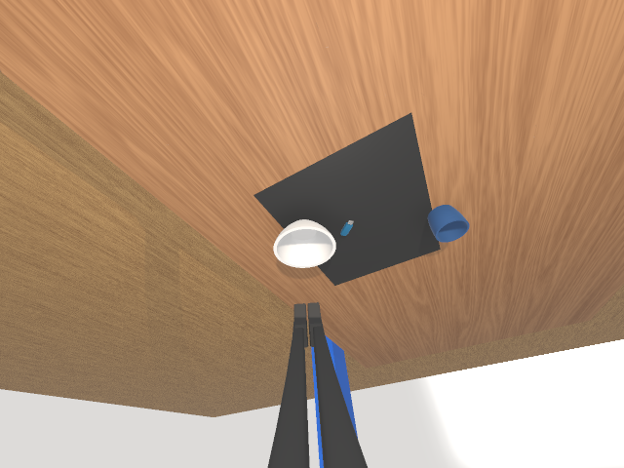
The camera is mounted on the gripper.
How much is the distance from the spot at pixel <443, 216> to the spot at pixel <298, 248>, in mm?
229 mm.
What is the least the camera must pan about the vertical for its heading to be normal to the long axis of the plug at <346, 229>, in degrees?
71 deg.
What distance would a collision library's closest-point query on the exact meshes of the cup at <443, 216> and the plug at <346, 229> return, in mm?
121 mm.
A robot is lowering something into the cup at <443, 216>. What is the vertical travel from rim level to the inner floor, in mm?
37 mm.
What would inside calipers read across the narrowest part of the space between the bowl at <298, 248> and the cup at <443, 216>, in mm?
154 mm.
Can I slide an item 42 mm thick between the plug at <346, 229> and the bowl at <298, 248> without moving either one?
No.
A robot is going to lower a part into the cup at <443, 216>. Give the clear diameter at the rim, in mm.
44 mm.
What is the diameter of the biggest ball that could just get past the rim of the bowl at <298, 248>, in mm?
86 mm.
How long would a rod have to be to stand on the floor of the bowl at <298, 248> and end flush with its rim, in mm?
38 mm.
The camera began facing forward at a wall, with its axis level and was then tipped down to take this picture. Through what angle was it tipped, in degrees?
44 deg.
